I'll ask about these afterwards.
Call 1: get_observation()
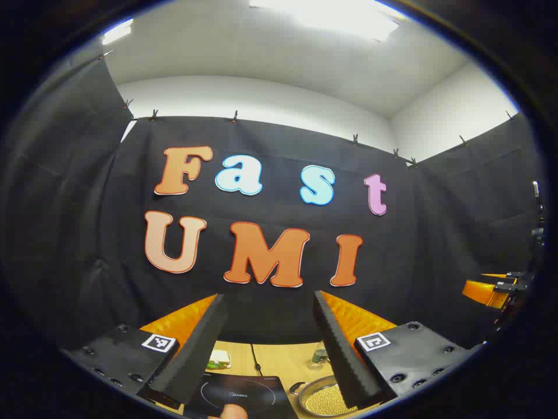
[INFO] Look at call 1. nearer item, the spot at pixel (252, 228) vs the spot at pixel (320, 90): spot at pixel (252, 228)
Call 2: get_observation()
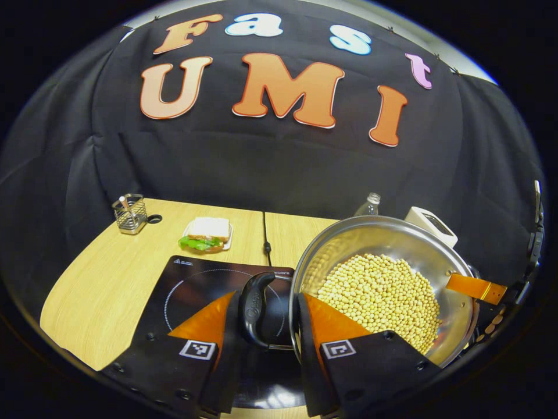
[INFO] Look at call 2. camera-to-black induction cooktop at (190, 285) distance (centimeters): 27.8
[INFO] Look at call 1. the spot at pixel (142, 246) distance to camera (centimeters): 68.7
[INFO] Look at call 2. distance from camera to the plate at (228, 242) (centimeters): 46.8
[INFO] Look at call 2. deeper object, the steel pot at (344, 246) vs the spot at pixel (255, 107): spot at pixel (255, 107)
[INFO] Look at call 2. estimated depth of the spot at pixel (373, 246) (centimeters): 24.7
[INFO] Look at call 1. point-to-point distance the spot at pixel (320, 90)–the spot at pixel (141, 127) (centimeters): 258.5
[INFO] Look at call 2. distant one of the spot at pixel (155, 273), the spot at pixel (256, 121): spot at pixel (256, 121)
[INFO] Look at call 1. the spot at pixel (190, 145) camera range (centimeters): 88.7
